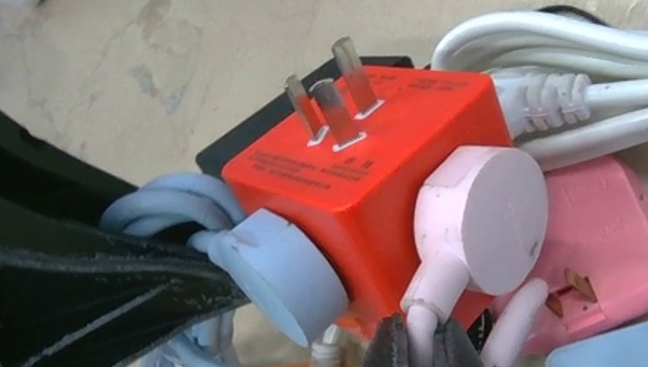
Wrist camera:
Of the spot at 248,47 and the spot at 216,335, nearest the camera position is the spot at 216,335.
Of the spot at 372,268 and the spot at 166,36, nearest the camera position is the spot at 372,268.
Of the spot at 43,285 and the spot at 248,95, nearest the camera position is the spot at 43,285.
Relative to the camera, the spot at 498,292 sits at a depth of 0.149m.
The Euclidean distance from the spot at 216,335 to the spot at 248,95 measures 0.151m.
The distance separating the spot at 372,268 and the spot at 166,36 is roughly 0.318m.
